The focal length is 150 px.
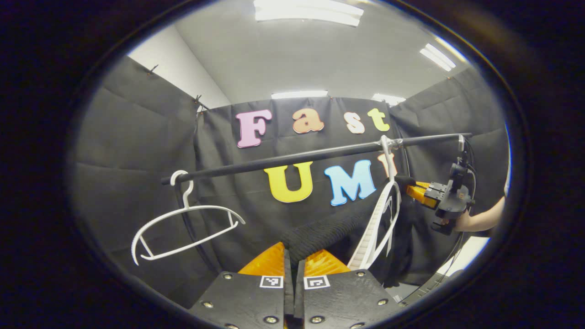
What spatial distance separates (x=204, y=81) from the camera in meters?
1.333

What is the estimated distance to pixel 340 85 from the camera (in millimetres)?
2241

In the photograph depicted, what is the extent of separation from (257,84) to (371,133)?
6.844 feet

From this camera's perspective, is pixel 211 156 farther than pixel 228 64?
No

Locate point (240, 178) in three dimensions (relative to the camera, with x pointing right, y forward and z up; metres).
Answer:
(-0.336, 0.903, -0.090)

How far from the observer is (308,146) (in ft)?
3.293

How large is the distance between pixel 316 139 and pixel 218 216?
0.894m

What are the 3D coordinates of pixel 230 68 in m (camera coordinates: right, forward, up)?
(-0.910, 1.539, 1.642)

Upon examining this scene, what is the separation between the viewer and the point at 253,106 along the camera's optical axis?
101.3 cm

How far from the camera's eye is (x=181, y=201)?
0.247 m

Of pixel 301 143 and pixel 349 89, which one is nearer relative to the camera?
pixel 301 143

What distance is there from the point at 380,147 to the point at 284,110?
3.113ft

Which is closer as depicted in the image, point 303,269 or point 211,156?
point 303,269

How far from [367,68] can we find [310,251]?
9.267ft

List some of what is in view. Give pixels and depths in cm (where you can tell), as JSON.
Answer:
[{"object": "black garment", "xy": [320, 233]}, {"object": "rail", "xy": [284, 160], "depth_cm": 22.9}, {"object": "empty hanger", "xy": [183, 223]}]

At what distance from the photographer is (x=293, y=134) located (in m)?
1.007

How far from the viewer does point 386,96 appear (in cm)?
230.4

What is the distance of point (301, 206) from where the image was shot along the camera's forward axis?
2.942ft
